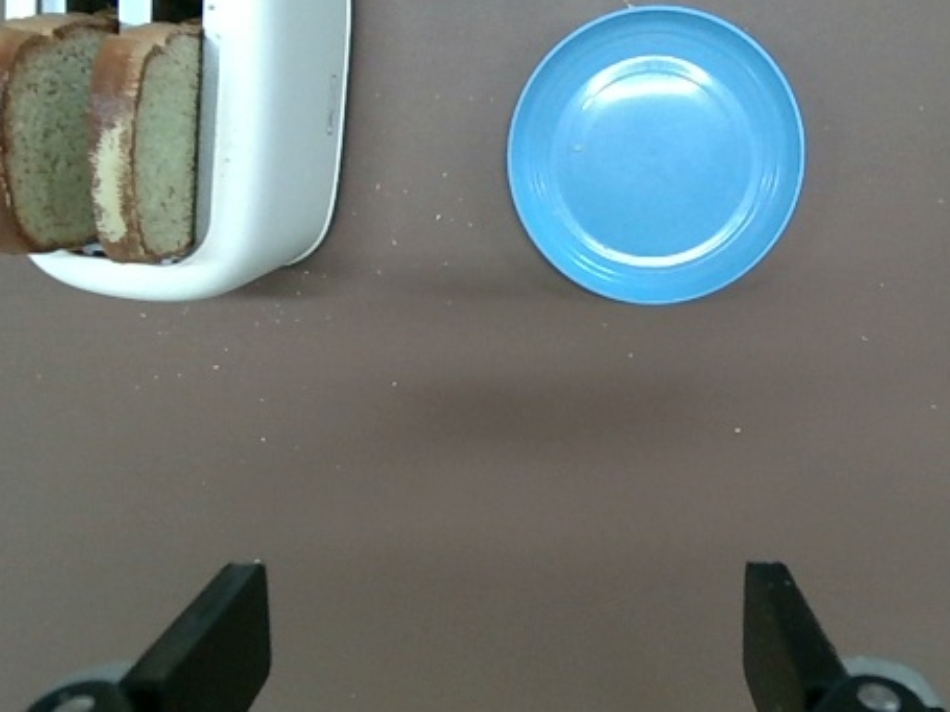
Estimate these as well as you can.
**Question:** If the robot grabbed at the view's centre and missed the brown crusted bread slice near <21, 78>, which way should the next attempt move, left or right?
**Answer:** left

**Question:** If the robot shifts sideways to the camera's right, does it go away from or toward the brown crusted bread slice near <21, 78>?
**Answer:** away from

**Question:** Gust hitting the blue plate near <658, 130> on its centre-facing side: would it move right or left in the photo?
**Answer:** right

